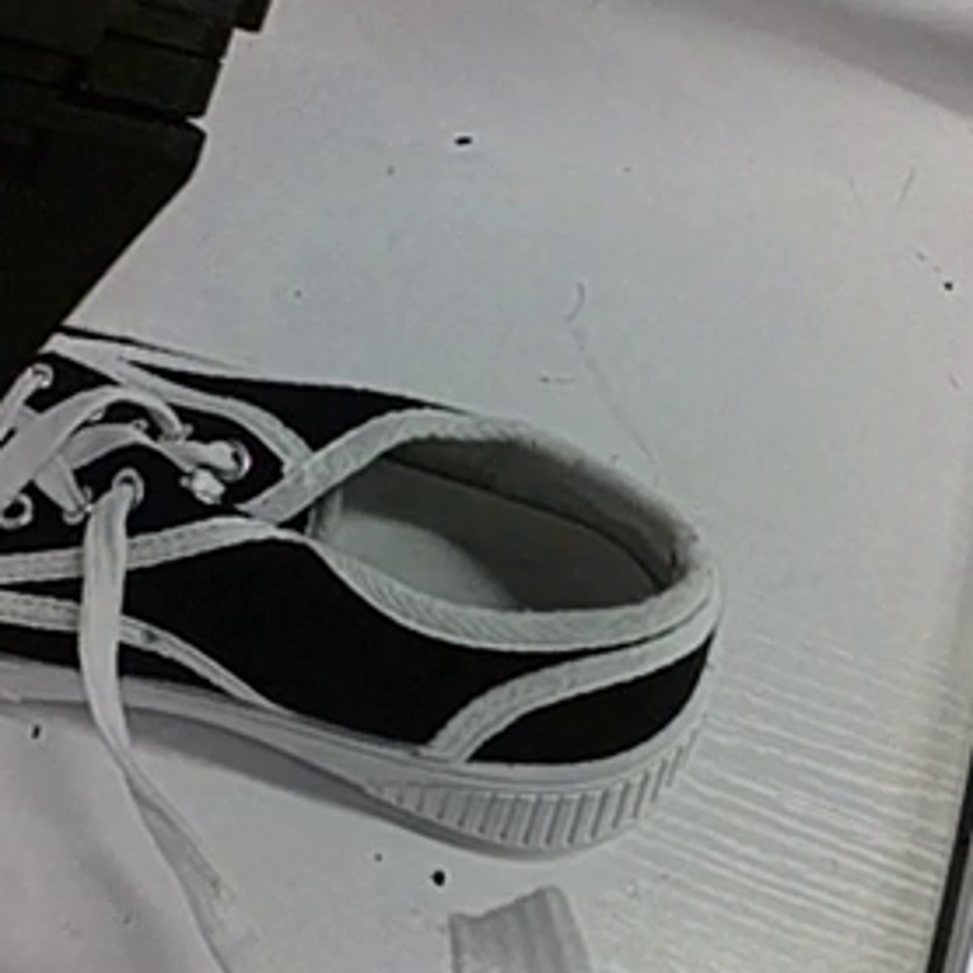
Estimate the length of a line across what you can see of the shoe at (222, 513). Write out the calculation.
True size: about 7.1 cm
Opposite edges: (166, 710), (260, 384)
Size in pixels = sqrt((260 - 166)^2 + (710 - 384)^2) = 339 px
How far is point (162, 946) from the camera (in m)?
0.236
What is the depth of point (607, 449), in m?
0.329
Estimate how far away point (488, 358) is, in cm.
33.6
